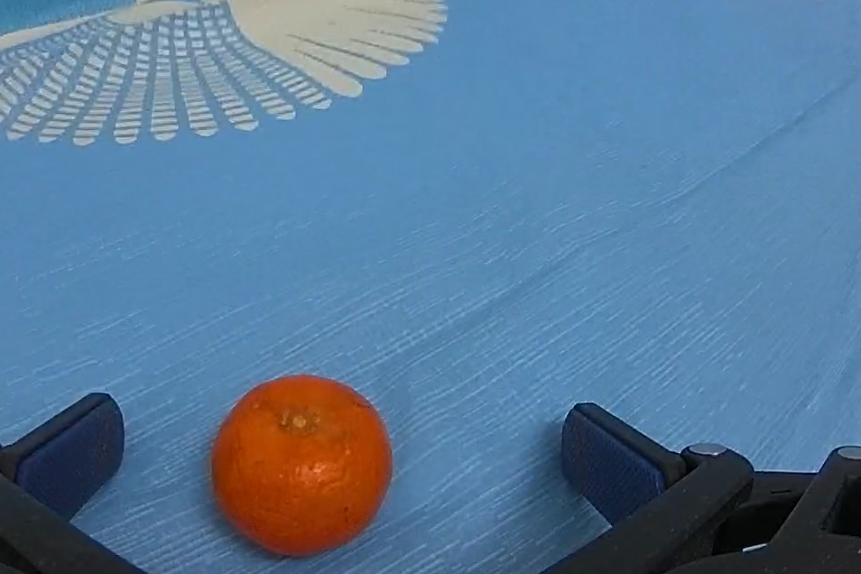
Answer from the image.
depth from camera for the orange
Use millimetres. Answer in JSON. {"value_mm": 118}
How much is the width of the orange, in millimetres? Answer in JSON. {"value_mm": 34}
